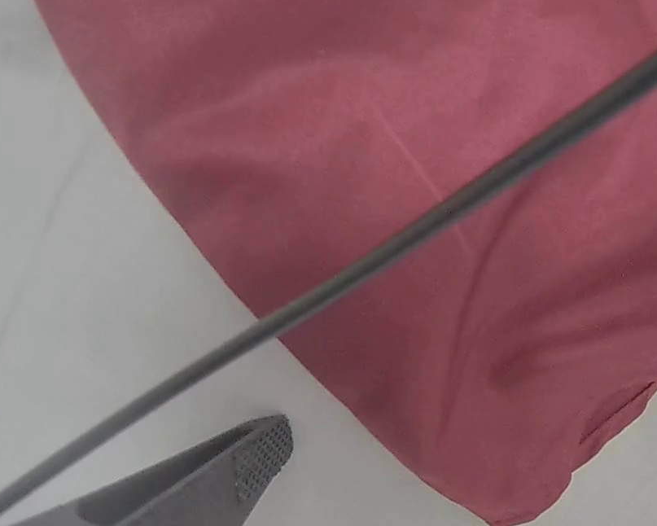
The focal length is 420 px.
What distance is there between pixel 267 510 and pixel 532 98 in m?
0.112

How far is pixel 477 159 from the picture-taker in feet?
0.255

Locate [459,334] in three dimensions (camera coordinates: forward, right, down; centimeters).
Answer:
(8.3, 2.6, 1.5)

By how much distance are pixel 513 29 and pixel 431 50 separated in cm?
2.1

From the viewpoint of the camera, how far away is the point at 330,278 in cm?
8.1

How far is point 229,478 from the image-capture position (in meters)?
0.082

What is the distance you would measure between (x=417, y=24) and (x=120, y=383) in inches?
3.86

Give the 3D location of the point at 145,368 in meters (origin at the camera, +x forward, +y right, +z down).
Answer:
(0.093, -0.040, 0.022)

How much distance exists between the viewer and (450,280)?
80mm

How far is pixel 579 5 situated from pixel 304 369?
111 mm

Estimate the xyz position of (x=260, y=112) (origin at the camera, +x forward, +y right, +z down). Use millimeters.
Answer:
(77, -13, -27)

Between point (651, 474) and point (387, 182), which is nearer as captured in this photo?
point (387, 182)

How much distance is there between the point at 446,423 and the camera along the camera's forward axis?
87mm

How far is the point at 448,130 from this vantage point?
0.077 metres

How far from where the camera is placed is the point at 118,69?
3.03 inches

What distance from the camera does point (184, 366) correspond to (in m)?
0.093

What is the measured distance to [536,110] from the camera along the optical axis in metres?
0.079

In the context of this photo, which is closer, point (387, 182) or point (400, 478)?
point (387, 182)

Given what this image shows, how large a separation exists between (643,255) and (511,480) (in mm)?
67

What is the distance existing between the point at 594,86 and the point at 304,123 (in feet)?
0.228
